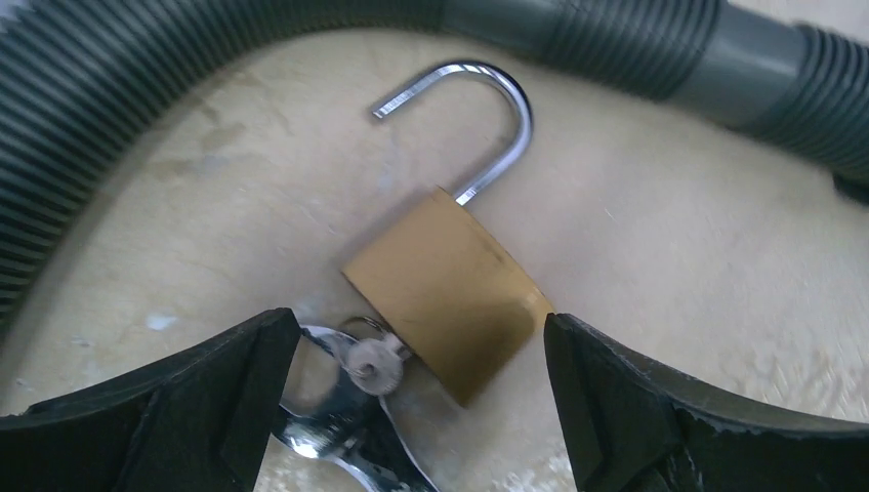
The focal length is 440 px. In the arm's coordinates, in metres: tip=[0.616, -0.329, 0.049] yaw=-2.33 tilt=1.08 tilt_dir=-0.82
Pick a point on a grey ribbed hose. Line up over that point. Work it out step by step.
Grey ribbed hose: pixel (102, 123)
Where the gripper would land: (416, 323)
Error right in the picture ≈ -0.107 m
Error up in the picture ≈ 0.063 m
Picture right, in the arm's axes = (cos(yaw), sin(yaw)) = (cos(-2.33), sin(-2.33)) = (-0.688, -0.725)
Picture up, in the arm's axes = (-sin(yaw), cos(yaw)) = (0.725, -0.688)
Move = error right × picture right + error up × picture up = -0.107 × (-0.688, -0.725) + 0.063 × (0.725, -0.688) = (0.119, 0.034) m
Goal = tip + move = (0.616, -0.329) + (0.119, 0.034) = (0.735, -0.295) m
Distance to move = √(0.119² + 0.034²) = 0.124 m
Lined up before the move (within 0.02 m)? 0.124 ≥ 0.02, so no
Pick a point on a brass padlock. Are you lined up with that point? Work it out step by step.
Brass padlock: pixel (447, 302)
Where the gripper would land: (416, 323)
Error right in the picture ≈ 0.012 m
Error up in the picture ≈ 0.008 m
Picture right, in the arm's axes = (cos(yaw), sin(yaw)) = (cos(-2.33), sin(-2.33)) = (-0.688, -0.725)
Picture up, in the arm's axes = (-sin(yaw), cos(yaw)) = (0.725, -0.688)
Move = error right × picture right + error up × picture up = 0.012 × (-0.688, -0.725) + 0.008 × (0.725, -0.688) = (-0.002, -0.014) m
Goal = tip + move = (0.616, -0.329) + (-0.002, -0.014) = (0.614, -0.343) m
Distance to move = √((-0.002)² + (-0.014)²) = 0.014 m
Lined up (within 0.02 m)? 0.014 < 0.02, so yes
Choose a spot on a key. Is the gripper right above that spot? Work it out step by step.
Key: pixel (373, 362)
Where the gripper would land: (416, 323)
Error right in the picture ≈ -0.015 m
Error up in the picture ≈ -0.014 m
Picture right, in the arm's axes = (cos(yaw), sin(yaw)) = (cos(-2.33), sin(-2.33)) = (-0.688, -0.725)
Picture up, in the arm's axes = (-sin(yaw), cos(yaw)) = (0.725, -0.688)
Move = error right × picture right + error up × picture up = -0.015 × (-0.688, -0.725) + (-0.014) × (0.725, -0.688) = (0.000, 0.021) m
Goal = tip + move = (0.616, -0.329) + (0.000, 0.021) = (0.616, -0.308) m
Distance to move = √(0.000² + 0.021²) = 0.021 m
Lined up (within 0.02 m)? 0.021 ≥ 0.02, so no
